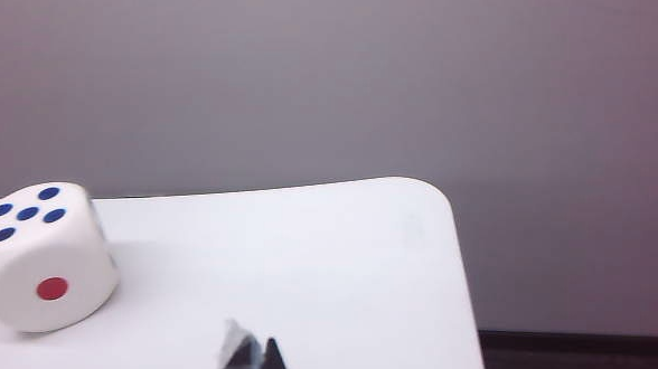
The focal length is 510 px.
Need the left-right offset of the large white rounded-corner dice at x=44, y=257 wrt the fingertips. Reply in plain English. Seen from the wrist camera, the large white rounded-corner dice at x=44, y=257 is offset from the fingertips by 17.4 centimeters to the left.
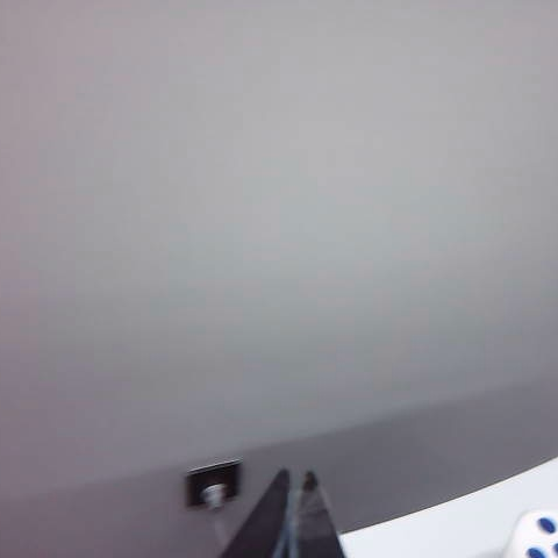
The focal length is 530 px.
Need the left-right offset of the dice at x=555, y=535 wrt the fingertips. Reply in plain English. Seen from the wrist camera, the dice at x=555, y=535 is offset from the fingertips by 18.0 centimeters to the right.
